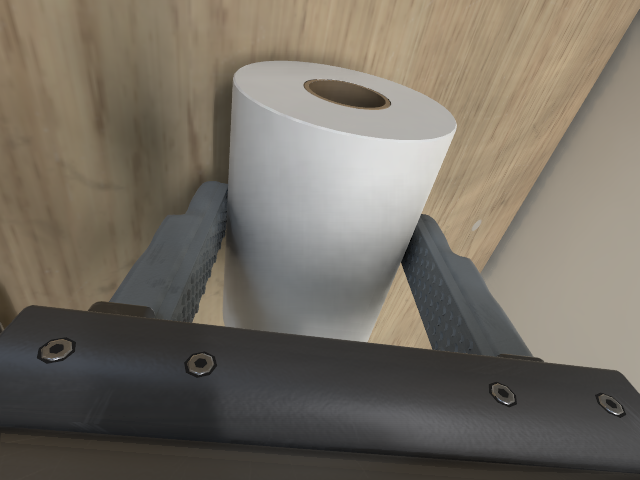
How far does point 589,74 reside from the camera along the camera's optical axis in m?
0.322

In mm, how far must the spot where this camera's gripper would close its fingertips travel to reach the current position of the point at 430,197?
168

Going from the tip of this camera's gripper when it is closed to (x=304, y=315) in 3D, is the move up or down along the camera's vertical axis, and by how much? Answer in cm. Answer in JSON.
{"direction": "down", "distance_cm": 3.5}

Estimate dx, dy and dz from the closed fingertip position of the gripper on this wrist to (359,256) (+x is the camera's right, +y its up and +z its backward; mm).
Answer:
(13, -13, 36)

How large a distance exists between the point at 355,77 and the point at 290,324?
3.72 inches

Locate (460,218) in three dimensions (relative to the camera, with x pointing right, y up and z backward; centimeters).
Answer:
(13.1, 2.0, -34.7)

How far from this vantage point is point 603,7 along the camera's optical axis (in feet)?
0.891

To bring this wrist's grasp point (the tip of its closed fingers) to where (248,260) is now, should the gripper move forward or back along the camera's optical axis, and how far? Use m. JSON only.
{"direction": "back", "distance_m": 0.025}

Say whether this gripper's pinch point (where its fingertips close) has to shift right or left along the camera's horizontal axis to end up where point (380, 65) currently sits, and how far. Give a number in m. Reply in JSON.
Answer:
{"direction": "right", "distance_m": 0.031}

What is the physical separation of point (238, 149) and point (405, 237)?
0.200 ft

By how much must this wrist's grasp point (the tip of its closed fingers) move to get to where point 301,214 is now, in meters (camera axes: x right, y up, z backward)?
(-0.005, -0.001, 0.046)

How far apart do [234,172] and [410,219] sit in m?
0.058

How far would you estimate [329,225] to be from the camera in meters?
0.108

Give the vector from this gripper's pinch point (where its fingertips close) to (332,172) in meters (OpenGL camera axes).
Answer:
(0.004, 0.009, 0.055)

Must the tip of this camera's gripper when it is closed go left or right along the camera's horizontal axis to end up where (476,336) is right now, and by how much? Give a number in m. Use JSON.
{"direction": "right", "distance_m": 0.040}

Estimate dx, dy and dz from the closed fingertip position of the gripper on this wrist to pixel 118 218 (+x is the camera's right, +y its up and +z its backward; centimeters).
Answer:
(-8.4, 0.1, -0.5)

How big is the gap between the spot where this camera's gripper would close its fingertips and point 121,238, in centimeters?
8.8

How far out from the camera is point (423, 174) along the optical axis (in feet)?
0.353

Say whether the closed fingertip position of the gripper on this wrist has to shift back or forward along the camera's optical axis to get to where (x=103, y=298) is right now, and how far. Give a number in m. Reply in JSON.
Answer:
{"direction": "forward", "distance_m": 0.024}

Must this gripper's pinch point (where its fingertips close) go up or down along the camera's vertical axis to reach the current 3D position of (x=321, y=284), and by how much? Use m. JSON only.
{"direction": "down", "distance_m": 0.023}
